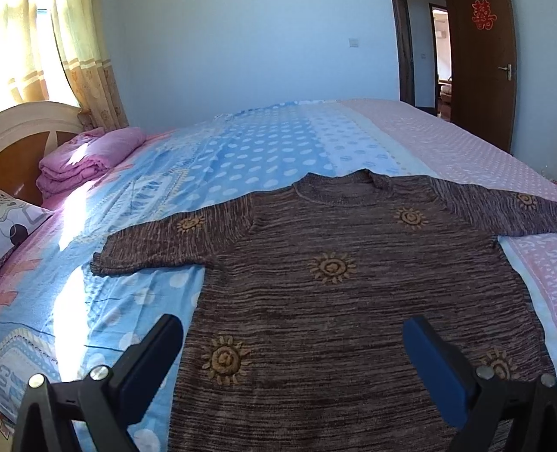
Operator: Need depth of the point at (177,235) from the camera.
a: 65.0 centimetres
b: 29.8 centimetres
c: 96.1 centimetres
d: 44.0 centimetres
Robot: d: 44.0 centimetres
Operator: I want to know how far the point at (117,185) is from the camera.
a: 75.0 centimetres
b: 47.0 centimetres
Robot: a: 75.0 centimetres
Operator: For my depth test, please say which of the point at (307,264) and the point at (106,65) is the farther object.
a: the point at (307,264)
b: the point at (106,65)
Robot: b: the point at (106,65)
